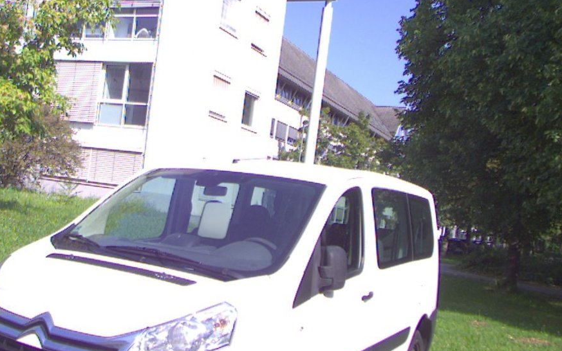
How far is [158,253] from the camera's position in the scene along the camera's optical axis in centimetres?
345

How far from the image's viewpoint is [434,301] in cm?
608

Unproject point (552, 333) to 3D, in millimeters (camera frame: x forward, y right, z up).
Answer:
(11500, 4450, -2576)

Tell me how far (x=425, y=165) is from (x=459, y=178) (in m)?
2.93

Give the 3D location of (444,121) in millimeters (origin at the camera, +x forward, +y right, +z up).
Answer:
(22078, 5178, 1641)

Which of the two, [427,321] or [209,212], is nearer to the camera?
[209,212]

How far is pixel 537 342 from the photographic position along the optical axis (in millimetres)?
9947

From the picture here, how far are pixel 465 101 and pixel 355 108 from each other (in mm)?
59207

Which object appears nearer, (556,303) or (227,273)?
(227,273)

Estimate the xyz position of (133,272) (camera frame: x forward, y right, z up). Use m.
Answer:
(3.26, -0.78, -0.49)

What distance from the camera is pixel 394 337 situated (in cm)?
496

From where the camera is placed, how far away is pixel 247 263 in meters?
3.43

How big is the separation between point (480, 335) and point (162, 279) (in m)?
7.64

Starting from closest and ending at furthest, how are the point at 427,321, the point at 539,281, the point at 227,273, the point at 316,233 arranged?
the point at 227,273, the point at 316,233, the point at 427,321, the point at 539,281

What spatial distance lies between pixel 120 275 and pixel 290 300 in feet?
2.90

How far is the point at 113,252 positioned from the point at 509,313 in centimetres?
1193

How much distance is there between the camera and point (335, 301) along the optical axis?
12.6ft

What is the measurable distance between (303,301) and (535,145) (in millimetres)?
11536

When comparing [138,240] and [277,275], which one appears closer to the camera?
[277,275]

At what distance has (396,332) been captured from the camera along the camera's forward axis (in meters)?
5.08

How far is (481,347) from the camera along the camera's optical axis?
28.4 feet

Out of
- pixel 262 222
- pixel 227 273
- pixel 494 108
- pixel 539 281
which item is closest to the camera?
pixel 227 273

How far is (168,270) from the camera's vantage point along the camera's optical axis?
329 centimetres
